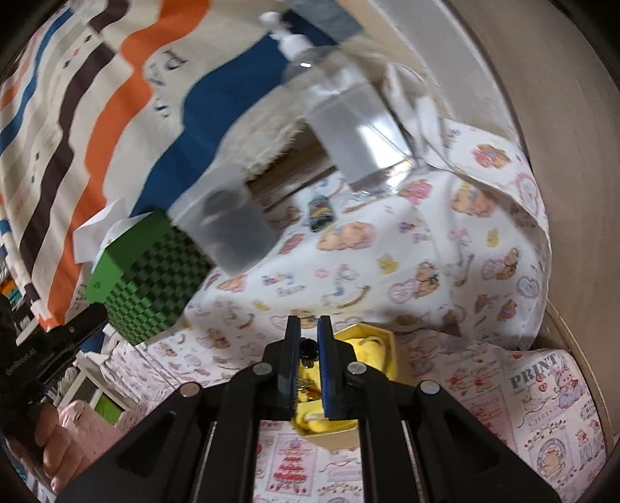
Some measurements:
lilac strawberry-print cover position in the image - not found
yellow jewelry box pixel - (371, 348)
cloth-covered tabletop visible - YES
